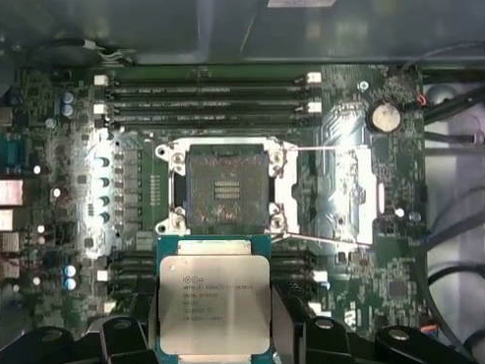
**Question:** If I'm looking through this camera, how far away is the open black socket, in centimeters? Digits only.
**Answer:** 28.1

**Question:** How wide is the open black socket, for grasping purposes, in centimeters? Digits only.
**Answer:** 7.2

**Question:** Depth reading at the cpu, in centimeters? Digits only.
**Answer:** 14.5

